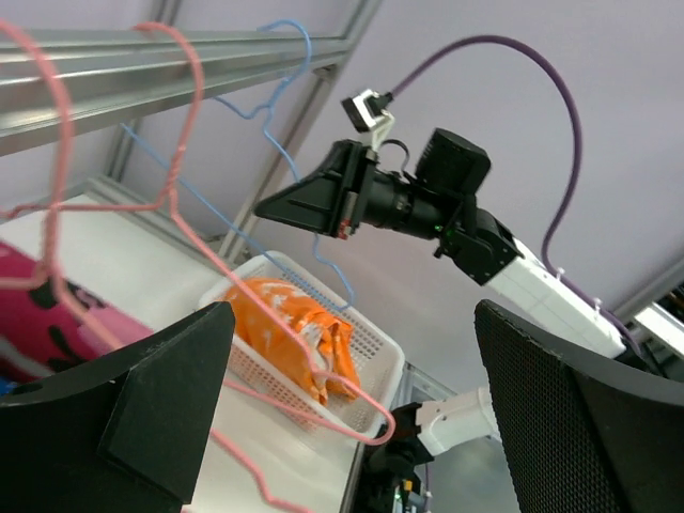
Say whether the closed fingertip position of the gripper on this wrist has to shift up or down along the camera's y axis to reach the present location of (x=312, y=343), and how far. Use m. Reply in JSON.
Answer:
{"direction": "down", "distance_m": 0.099}

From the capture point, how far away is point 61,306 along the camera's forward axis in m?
0.315

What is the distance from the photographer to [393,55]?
70.4 centimetres

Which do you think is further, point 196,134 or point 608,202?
point 196,134

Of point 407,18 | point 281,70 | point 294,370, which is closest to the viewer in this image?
point 281,70

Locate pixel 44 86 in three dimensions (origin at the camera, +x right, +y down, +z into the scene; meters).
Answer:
(-0.109, -0.062, 0.148)

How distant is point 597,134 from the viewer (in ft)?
2.250

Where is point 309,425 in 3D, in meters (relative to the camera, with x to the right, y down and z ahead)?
(-0.065, 0.287, 0.707)

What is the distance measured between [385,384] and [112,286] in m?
0.510

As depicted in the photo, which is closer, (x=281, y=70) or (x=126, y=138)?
(x=281, y=70)

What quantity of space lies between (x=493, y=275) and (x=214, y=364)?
38.4cm

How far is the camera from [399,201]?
1.467ft

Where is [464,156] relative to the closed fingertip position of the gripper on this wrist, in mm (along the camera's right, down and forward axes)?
(116, -120, 267)

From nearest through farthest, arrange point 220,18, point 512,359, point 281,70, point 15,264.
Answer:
point 512,359
point 15,264
point 281,70
point 220,18

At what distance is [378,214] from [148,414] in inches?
14.62

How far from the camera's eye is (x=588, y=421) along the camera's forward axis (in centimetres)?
7.6

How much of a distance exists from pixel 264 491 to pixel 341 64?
63.2 cm

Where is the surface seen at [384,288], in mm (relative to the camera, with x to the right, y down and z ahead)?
(80, 68, 915)

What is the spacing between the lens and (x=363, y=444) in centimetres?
73.4

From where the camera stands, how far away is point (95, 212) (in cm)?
81.4

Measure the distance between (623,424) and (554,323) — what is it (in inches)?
18.51

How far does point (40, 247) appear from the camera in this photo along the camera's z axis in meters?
0.696

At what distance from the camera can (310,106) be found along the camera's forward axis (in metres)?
0.685

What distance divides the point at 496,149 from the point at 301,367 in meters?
0.497

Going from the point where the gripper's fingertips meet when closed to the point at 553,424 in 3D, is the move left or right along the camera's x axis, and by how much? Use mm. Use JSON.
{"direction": "right", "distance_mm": 44}

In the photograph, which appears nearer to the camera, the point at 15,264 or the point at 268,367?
the point at 15,264

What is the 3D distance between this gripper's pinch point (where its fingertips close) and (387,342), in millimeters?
710
